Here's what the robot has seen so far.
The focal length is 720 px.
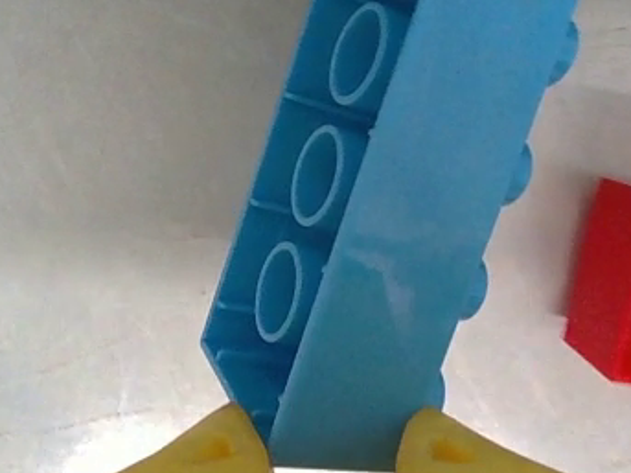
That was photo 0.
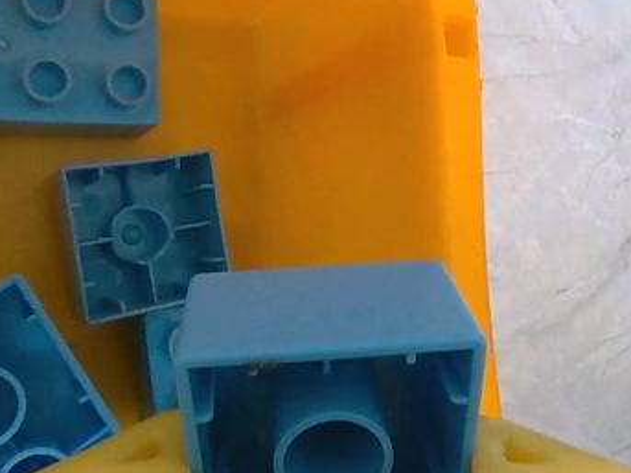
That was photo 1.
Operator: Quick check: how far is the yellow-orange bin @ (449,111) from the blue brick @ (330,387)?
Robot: 5.9 cm.
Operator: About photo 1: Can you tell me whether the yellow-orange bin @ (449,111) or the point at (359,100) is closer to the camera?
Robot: The yellow-orange bin @ (449,111).
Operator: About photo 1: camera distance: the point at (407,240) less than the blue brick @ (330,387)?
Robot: Nope.
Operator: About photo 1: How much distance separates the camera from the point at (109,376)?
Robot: 16.7 cm.
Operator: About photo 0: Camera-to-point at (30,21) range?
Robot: 11.9 cm.
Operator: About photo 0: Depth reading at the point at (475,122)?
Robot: 7.6 cm.
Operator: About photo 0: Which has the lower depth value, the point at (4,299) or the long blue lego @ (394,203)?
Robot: The long blue lego @ (394,203).
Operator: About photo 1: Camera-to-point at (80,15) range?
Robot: 14.4 cm.
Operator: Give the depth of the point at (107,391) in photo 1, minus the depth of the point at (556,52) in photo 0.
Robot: 9.2 cm.
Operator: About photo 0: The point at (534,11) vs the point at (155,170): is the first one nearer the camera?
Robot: Yep.
